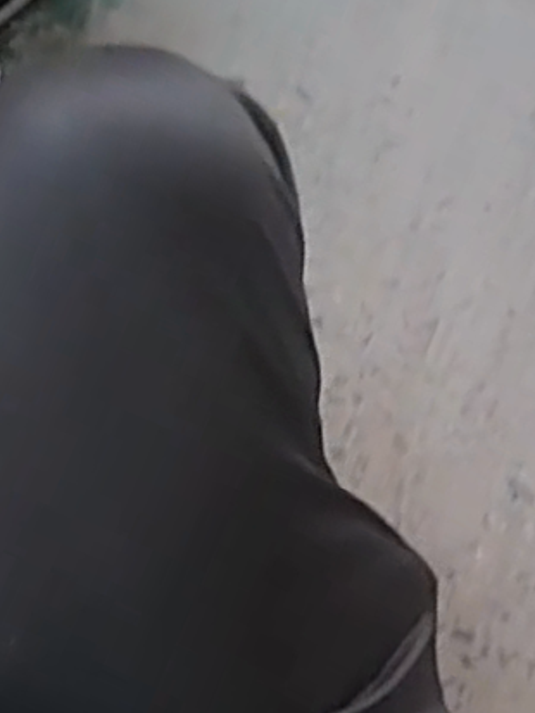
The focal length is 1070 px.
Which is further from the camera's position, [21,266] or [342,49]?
[342,49]

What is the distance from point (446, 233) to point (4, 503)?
563 mm

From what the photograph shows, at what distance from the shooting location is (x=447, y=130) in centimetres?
90.6

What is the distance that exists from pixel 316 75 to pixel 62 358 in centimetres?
57.9

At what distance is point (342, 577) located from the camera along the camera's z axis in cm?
44.7

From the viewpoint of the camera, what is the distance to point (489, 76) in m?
0.91

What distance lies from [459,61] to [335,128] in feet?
0.41

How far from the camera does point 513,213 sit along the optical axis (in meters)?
0.90

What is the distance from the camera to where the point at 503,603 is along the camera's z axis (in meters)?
0.87

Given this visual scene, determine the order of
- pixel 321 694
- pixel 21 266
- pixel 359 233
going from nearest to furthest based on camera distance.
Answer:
pixel 21 266
pixel 321 694
pixel 359 233

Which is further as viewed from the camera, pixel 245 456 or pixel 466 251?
pixel 466 251

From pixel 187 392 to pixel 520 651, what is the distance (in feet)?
1.83

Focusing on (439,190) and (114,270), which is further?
(439,190)

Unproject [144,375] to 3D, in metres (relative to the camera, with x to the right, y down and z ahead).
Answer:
(-0.046, 0.007, 0.399)

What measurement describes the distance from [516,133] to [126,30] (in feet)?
1.12

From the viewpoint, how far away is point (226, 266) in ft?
1.31

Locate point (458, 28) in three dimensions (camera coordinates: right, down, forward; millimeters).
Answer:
(167, -286, 924)

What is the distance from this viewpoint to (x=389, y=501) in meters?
0.87

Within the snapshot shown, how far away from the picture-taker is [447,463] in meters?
0.88

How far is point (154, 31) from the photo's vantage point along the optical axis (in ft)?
2.92

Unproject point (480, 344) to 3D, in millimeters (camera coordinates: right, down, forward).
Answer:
(173, -11, 891)

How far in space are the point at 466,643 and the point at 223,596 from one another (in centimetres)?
50.7

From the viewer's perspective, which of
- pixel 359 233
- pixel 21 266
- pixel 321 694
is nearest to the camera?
pixel 21 266
